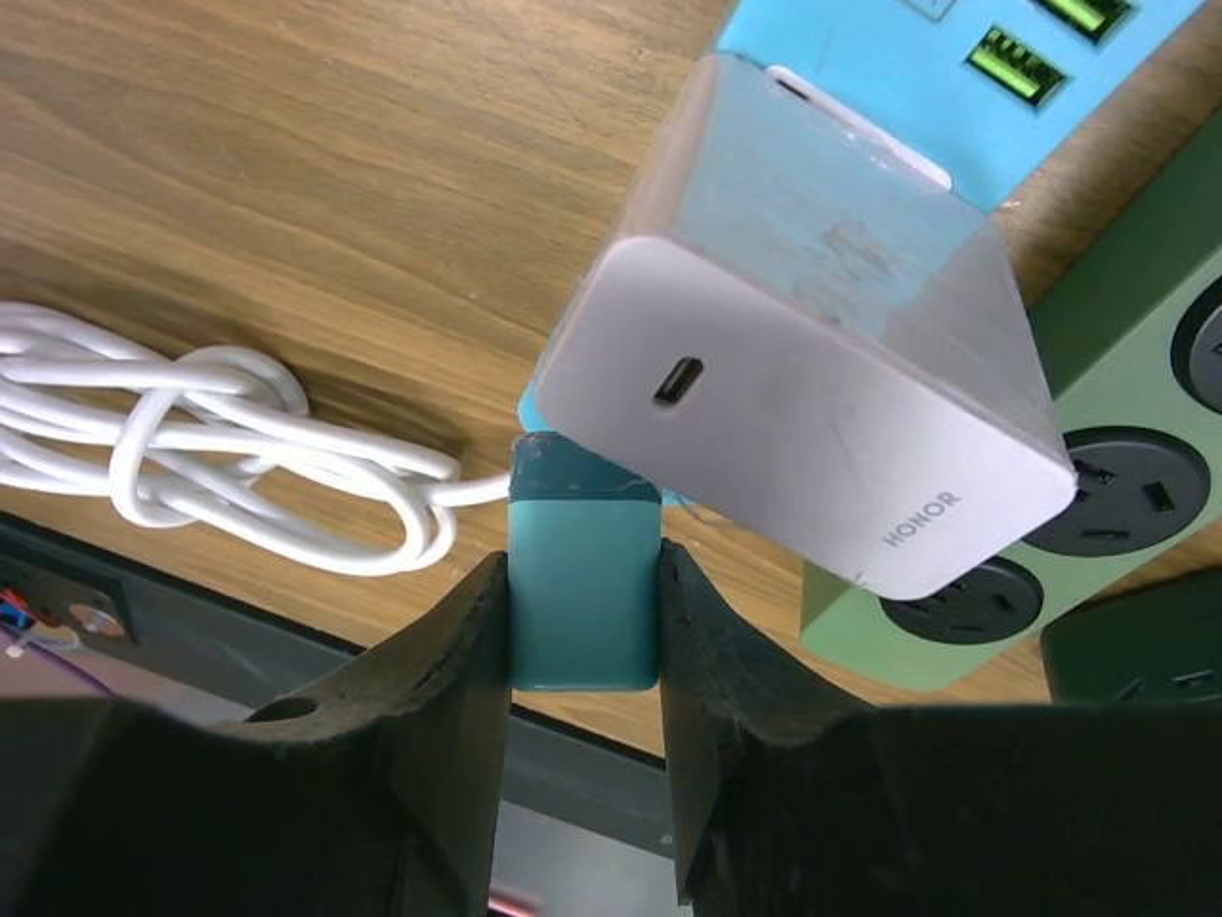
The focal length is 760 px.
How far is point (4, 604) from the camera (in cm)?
42.5
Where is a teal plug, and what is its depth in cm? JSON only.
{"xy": [585, 583], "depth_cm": 12.9}
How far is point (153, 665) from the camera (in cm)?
45.9
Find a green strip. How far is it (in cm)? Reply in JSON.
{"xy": [1127, 363], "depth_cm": 12.8}
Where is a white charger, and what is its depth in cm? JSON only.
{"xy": [821, 363], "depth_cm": 7.9}
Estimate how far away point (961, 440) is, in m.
0.082
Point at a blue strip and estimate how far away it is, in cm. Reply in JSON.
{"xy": [860, 58], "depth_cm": 10.5}
